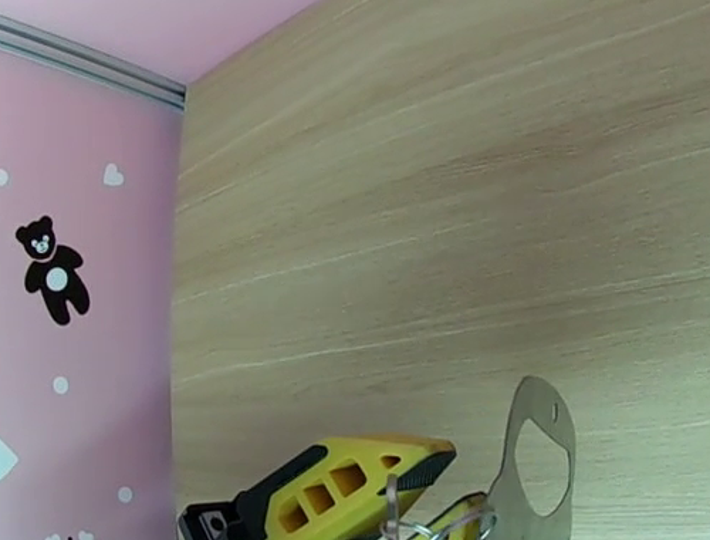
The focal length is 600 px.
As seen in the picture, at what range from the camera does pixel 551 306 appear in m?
0.436

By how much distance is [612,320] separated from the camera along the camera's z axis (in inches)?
15.83

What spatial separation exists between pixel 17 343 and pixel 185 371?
0.229 meters

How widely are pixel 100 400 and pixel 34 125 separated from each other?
0.388 metres

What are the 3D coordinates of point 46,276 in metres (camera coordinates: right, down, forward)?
(-0.409, 0.007, 0.712)

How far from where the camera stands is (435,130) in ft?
1.770

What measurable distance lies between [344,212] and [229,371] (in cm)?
23.2

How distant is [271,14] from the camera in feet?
2.420

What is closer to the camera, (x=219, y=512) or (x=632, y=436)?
(x=219, y=512)

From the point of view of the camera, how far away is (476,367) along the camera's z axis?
0.471m

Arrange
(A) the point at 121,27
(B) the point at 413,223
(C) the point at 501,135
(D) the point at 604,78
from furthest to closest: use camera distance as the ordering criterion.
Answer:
(A) the point at 121,27
(B) the point at 413,223
(C) the point at 501,135
(D) the point at 604,78

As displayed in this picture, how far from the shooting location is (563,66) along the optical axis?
0.459 m

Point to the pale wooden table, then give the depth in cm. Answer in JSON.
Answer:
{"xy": [649, 114], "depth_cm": 40.4}

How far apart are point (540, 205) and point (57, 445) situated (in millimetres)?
633

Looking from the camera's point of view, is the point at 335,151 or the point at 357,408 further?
the point at 335,151

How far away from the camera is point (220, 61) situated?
82.3cm

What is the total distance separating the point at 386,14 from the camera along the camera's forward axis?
60.9cm

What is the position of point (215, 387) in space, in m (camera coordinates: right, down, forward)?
(-0.167, 0.138, 0.691)
